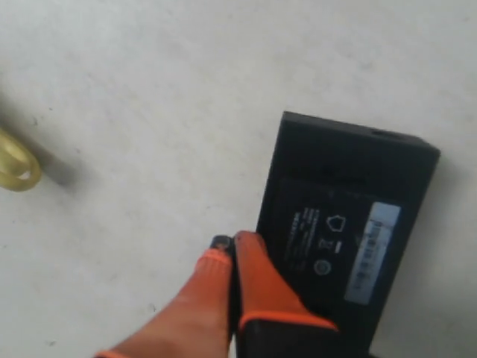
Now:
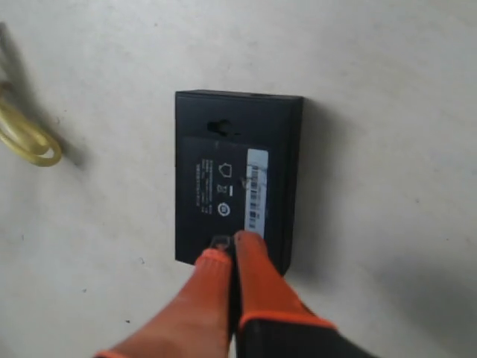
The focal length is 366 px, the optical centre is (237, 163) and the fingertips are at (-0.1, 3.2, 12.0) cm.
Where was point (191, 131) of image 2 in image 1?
[295, 172]
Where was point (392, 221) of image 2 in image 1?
out of view
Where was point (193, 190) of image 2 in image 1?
[283, 242]
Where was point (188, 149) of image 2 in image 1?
[286, 193]
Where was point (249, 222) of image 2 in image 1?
[354, 283]
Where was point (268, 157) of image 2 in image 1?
[399, 214]
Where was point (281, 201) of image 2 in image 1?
[398, 261]
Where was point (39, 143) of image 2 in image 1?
[17, 159]
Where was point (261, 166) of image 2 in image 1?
[387, 223]
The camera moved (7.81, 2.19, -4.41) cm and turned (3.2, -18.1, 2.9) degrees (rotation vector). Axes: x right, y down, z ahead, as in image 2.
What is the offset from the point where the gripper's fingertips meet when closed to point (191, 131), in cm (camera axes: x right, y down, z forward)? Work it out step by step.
Same point in image 1: (295, 172)
Lens distortion: small
Without the rotation = (295, 172) rotated by (-3.2, 18.1, -2.9) degrees = (426, 188)
Shift in x = 426 − 191 = 235 px
Pixels from centre = 426 − 237 = 189 px
Depth = (focal length × move right − pixels from centre × move ahead) ÷ shift = (366 × 7.81 − 189 × (-4.41)) ÷ 235 = (2858.46 − (-833.49)) ÷ 235 = 3691.95 ÷ 235 = 15.7 cm
Right of the camera = (x − centre x) × depth ÷ focal length = (191 − 237) × 15.7 ÷ 366 = -2.0 cm
Down from the camera = (y − centre y) × depth ÷ focal length = (131 − 163) × 15.7 ÷ 366 = -1.4 cm
Offset = (right, down, depth) − fingertips = (-2.0, -1.4, 15.7) − (-0.1, 3.2, 12.0) = (-1.9, -4.6, 3.7) cm
Would closing now pinch that exact spot? no
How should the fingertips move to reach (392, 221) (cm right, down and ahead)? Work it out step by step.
Same point in image 1: out of view, so can't triangulate
Estimated depth ≈ 15.3 cm
Right of the camera = (x − centre x) × depth ÷ focal length = (392 − 237) × 15.3 ÷ 366 = 6.5 cm
Down from the camera = (y − centre y) × depth ÷ focal length = (221 − 163) × 15.3 ÷ 366 = 2.4 cm
Offset = (right, down, depth) − fingertips = (6.5, 2.4, 15.3) − (-0.1, 3.2, 12.0) = (6.6, -0.8, 3.3) cm
Would closing now pinch that exact spot? no
